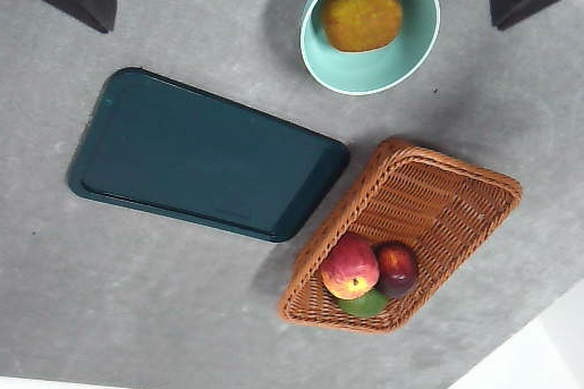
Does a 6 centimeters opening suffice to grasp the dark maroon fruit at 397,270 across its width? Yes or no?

Yes.

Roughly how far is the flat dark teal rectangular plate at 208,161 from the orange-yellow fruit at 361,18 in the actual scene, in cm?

About 22.5 centimeters.

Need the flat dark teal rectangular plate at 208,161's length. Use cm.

About 26.9 centimeters.

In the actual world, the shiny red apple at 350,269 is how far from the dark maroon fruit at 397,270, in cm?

About 7.2 centimeters.

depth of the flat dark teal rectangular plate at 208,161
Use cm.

About 54.0 centimeters.

